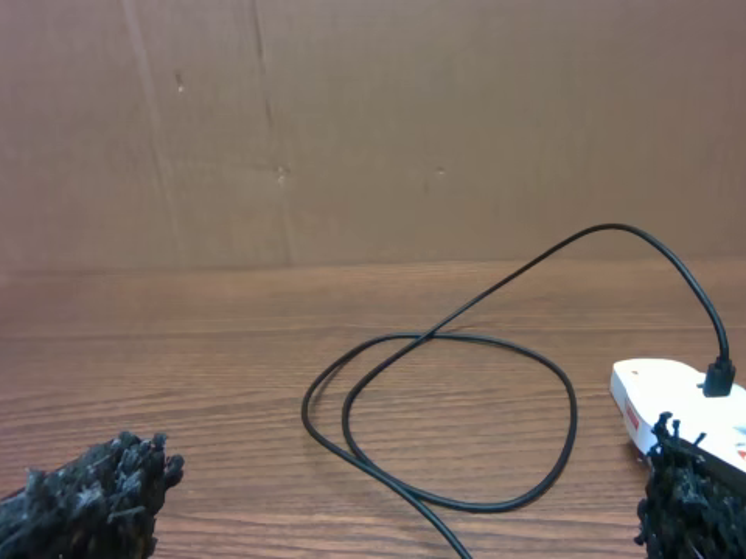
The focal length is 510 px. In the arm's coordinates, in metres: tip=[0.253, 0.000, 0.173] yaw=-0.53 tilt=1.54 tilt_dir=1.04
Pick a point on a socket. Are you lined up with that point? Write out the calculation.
Socket: at (689, 399)
Where the gripper would land if it went straight down: below the picture
Offset right in the picture ≈ 0.158 m
Offset up in the picture ≈ 0.163 m
Picture right, in the arm's axes = (cos(yaw), sin(yaw)) = (cos(-0.53), sin(-0.53)) = (0.863, -0.506)
Picture up, in the arm's axes = (-sin(yaw), cos(yaw)) = (0.506, 0.863)
Move = offset right × picture right + offset up × picture up = 0.158 × (0.863, -0.506) + 0.163 × (0.506, 0.863) = (0.219, 0.061) m
New position = tip + move = (0.253, 0.000) + (0.219, 0.061) = (0.472, 0.061) m
Distance to move = √(0.219² + 0.061²) = 0.227 m
Lined up (within 0.02 m)? 0.227 ≥ 0.02, so no
